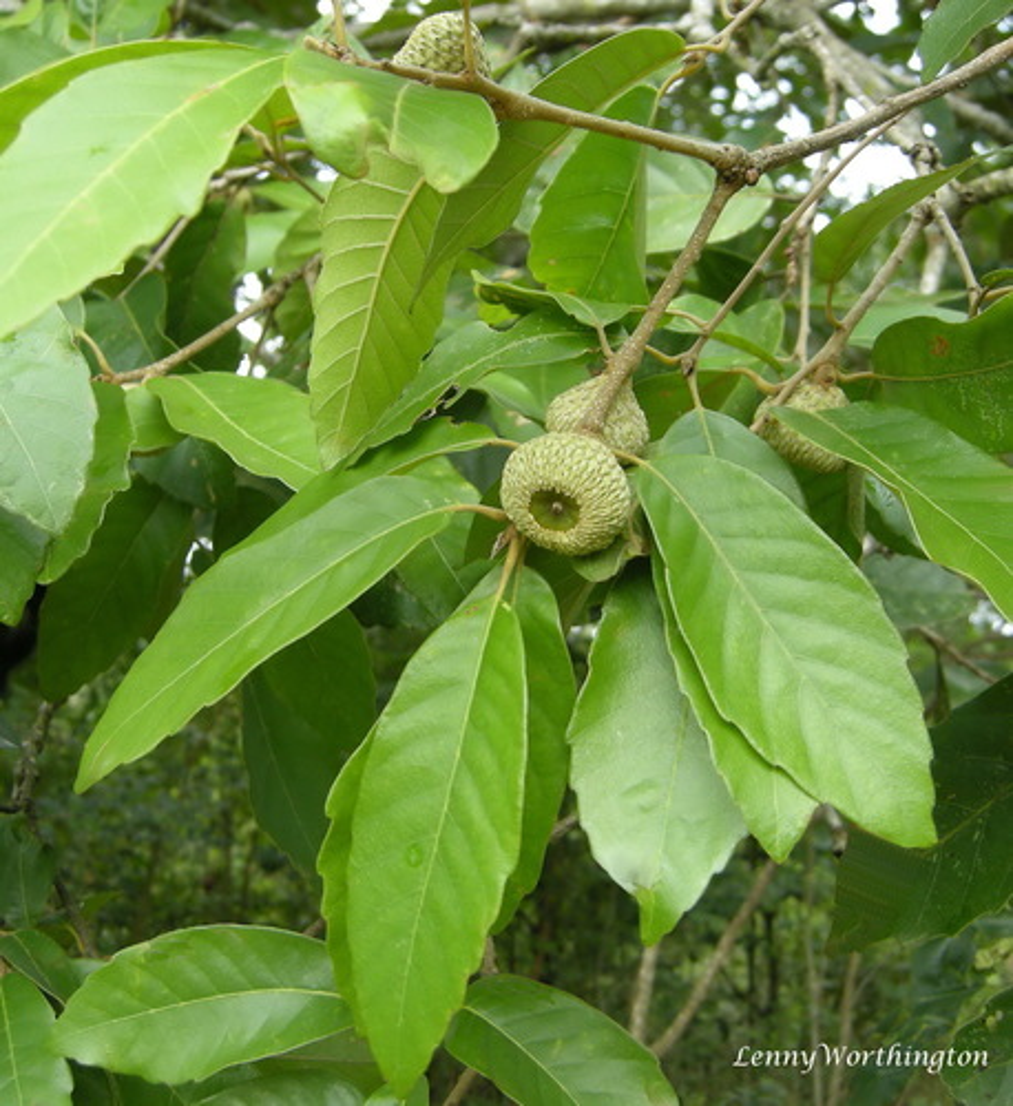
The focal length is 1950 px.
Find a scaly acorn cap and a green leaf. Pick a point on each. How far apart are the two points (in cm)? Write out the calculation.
Scaly acorn cap: pixel (567, 494), depth ≈ 43.0 cm
Green leaf: pixel (434, 835), depth ≈ 41.2 cm
Difference across the image ≈ 7.8 cm
Depth difference = 43.0 - 41.2 = 1.8 cm
Straight-line distance = √(difference across the image² + depth difference²) = √(7.8² + 1.8²) = 8.0 cm
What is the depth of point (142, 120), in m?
0.375
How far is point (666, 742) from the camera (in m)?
0.427
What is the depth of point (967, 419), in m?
0.511
